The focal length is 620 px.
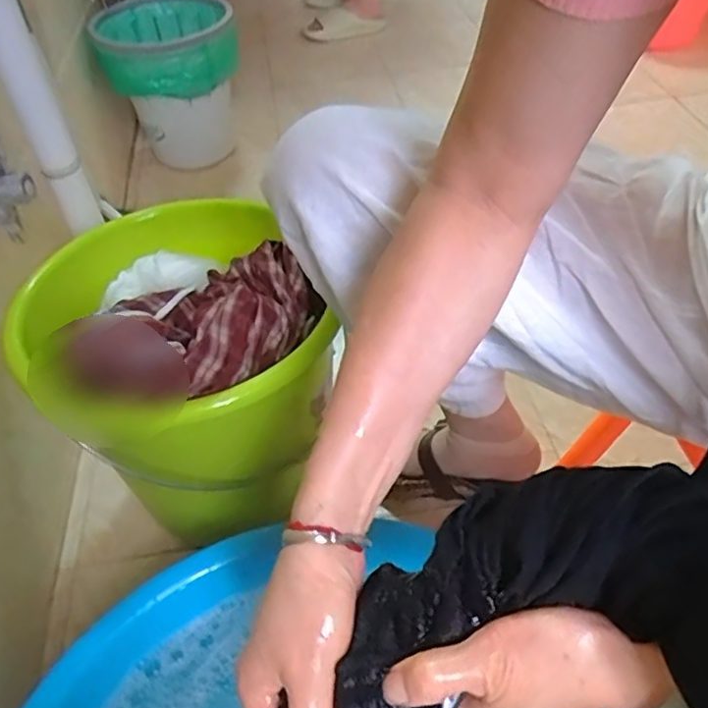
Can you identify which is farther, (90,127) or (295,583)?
(90,127)

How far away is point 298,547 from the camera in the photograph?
327 mm

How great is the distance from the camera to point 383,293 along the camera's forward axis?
14.12 inches

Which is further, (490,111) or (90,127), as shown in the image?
(90,127)

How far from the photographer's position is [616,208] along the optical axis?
418mm

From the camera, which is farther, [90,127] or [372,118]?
[90,127]

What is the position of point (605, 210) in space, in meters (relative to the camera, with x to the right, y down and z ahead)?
(0.170, -0.097, 0.417)

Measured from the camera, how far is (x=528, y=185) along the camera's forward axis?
0.336 meters

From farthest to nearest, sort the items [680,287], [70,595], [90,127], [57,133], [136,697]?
1. [90,127]
2. [57,133]
3. [70,595]
4. [136,697]
5. [680,287]

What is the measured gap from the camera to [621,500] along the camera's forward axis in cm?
27.7

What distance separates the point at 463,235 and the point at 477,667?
220 millimetres

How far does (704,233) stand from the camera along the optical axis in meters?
0.408

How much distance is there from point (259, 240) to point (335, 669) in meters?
0.520

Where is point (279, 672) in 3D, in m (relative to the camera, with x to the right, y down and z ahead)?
(-0.037, 0.157, 0.310)

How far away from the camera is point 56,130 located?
102.3cm

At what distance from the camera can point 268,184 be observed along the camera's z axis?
17.93 inches

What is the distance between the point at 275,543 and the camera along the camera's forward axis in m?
0.570

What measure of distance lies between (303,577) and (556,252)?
260mm

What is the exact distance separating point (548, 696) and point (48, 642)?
0.603m

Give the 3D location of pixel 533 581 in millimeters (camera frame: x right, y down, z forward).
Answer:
(84, 106, 290)

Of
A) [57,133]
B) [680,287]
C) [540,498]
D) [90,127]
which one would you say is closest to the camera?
[540,498]

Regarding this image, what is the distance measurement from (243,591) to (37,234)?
571 mm

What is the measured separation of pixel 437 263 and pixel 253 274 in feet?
1.043
